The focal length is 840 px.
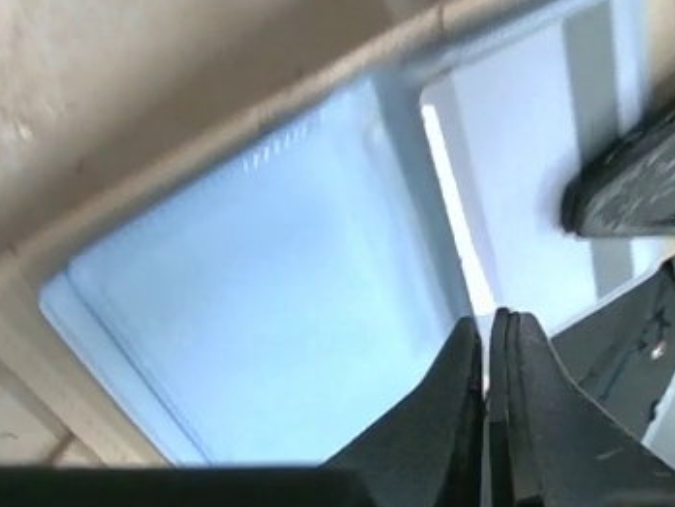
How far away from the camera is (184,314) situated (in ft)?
0.56

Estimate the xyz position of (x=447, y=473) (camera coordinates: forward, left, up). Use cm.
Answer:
(8.3, -1.1, -2.2)

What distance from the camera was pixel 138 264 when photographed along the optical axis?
0.533 ft

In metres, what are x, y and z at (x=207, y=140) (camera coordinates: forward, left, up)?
(0.181, 0.026, 0.024)

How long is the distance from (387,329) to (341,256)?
25 mm

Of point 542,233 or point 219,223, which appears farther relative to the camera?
point 542,233

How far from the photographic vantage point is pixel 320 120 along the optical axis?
0.536ft

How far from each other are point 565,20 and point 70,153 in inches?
3.97

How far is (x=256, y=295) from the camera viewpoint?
176 millimetres

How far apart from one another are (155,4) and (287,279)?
6.0 cm

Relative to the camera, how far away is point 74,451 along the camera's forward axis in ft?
0.58

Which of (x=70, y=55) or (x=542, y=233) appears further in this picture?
(x=542, y=233)

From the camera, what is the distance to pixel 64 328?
161 mm

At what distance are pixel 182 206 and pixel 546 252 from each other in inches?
3.44

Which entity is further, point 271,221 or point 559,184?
point 559,184

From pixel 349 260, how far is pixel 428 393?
75 millimetres

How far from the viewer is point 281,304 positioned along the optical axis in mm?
178

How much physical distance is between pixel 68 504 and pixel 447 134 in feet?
0.47

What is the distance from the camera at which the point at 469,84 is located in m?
0.17

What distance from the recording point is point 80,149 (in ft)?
0.55

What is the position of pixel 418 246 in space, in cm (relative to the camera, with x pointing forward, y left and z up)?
(18.8, -1.9, 0.2)
